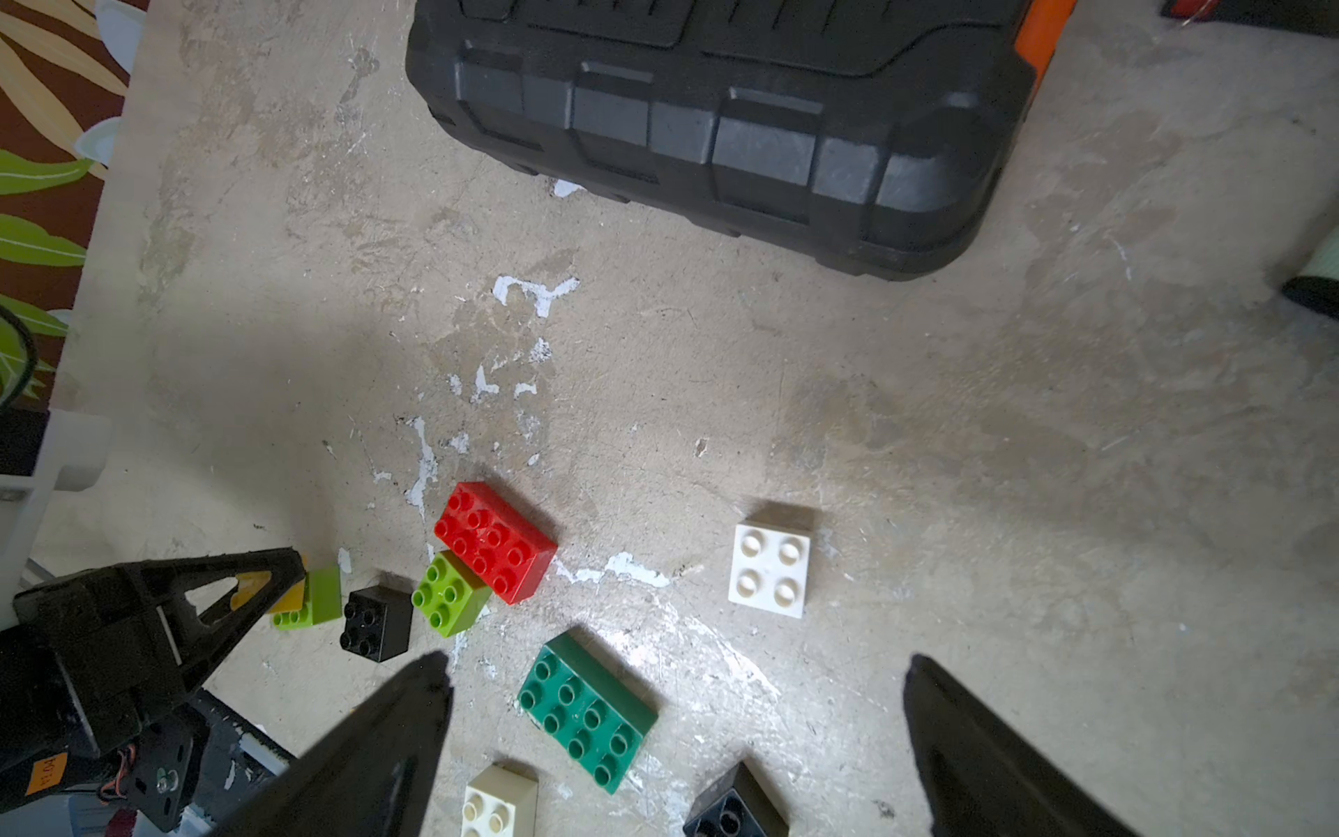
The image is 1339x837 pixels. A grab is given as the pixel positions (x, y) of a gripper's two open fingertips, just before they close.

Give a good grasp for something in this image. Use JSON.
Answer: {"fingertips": [[716, 551], [834, 575]]}

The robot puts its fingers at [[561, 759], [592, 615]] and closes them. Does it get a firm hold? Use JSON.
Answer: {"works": true}

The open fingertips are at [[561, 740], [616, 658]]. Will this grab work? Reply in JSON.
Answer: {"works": true}

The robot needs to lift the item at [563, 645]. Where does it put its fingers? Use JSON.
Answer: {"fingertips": [[554, 750], [616, 647]]}

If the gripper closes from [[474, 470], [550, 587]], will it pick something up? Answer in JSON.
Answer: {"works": true}

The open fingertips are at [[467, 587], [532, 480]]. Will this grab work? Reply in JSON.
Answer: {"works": false, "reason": "blocked"}

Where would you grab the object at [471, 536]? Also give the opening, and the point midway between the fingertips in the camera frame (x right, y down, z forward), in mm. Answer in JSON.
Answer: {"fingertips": [[475, 463], [538, 614]], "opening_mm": 88, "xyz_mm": [-91, 63, 266]}

